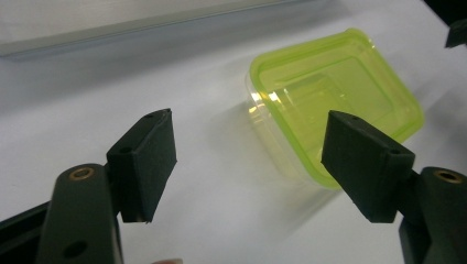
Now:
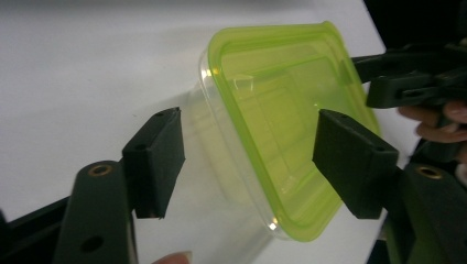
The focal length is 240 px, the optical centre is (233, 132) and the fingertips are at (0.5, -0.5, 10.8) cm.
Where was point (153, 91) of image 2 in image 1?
[221, 104]
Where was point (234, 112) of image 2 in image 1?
[275, 113]
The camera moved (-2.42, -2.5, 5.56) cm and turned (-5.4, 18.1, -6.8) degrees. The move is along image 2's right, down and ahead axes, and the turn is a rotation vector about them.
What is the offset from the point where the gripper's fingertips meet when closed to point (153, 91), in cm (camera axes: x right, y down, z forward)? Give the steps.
Match in image 1: (221, 104)
Lens distortion: small
Corrected for the turn = (221, 104) rotated by (5.4, -18.1, 6.8) degrees = (146, 72)
Parallax in y = 72 − 91 = -19 px
Pixels from centre = 72 − 132 = -60 px
Depth = (focal length × move down − pixels from centre × move ahead) ÷ parallax = (240 × (-2.5) − (-60) × 5.56) ÷ (-19) = (-600 − (-333.6)) ÷ (-19) = -266.4 ÷ (-19) = 14.0 cm
Right of the camera = (x − centre x) × depth ÷ focal length = (153 − 233) × 14.0 ÷ 240 = -4.7 cm
Down from the camera = (y − centre y) × depth ÷ focal length = (91 − 132) × 14.0 ÷ 240 = -2.4 cm
From the fingertips = (right, down, depth) − fingertips = (-4.7, -2.4, 14.0) − (0.5, -0.5, 10.8) = (-5.2, -1.9, 3.2) cm
Between the fingers? no
